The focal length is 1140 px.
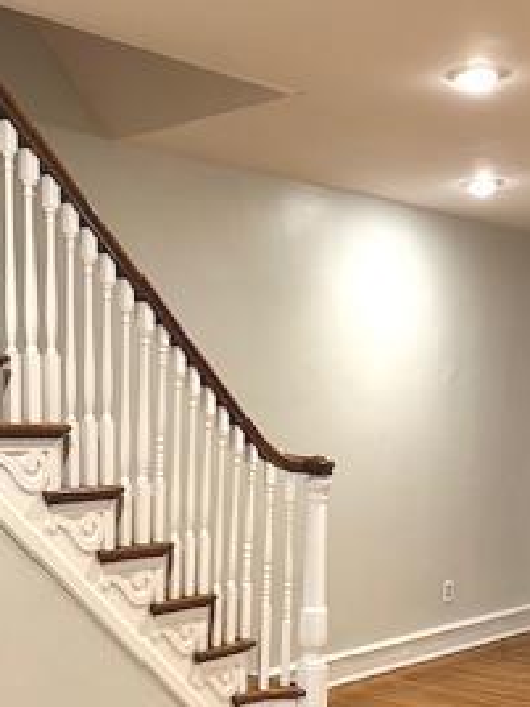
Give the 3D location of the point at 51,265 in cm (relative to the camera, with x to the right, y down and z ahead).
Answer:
(-62, -25, 340)

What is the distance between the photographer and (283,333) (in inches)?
213

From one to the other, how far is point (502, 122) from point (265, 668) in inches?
86.6

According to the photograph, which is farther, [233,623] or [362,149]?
[362,149]

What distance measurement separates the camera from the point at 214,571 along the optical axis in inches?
155

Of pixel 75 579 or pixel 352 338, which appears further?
pixel 352 338

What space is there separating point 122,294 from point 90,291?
0.15 meters

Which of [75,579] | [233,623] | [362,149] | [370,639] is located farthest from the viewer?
[370,639]

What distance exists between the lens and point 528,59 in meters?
3.66

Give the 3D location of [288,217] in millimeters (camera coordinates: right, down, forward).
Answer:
(109, -615, 5478)

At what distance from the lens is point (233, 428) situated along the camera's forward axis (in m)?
4.06

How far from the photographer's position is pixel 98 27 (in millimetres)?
3499

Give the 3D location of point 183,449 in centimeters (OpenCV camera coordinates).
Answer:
(-31, 36, 427)

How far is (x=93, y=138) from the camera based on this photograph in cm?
460

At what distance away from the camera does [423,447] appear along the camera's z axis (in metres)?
6.23

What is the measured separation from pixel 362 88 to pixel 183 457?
4.73 feet

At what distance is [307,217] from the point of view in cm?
557

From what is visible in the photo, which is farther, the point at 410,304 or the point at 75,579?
the point at 410,304

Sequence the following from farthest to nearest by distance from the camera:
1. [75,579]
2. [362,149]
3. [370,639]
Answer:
1. [370,639]
2. [362,149]
3. [75,579]

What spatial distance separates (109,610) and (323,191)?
283 centimetres

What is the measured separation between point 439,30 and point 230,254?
1.95 m

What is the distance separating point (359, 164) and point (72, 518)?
2.43 metres

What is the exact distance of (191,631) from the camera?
3715mm
